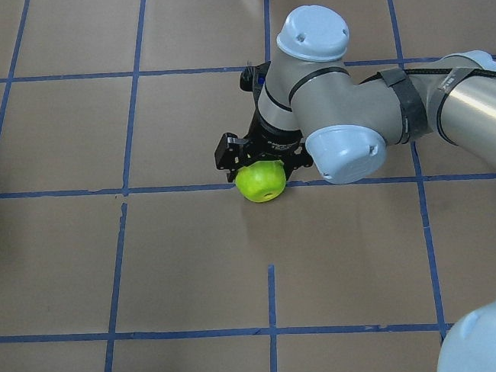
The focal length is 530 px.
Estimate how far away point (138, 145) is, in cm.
93.5
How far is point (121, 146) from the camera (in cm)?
93.4
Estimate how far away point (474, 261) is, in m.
0.81
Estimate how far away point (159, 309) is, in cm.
80.6
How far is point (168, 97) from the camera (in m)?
0.97
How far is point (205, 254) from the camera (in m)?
0.84
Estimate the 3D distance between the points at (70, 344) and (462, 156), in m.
0.69
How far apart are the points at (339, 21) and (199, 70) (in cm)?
44.4
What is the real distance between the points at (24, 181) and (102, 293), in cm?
25.0
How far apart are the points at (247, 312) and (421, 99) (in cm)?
41.1
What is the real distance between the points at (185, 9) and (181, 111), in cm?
23.6
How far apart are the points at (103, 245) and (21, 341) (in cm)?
18.4
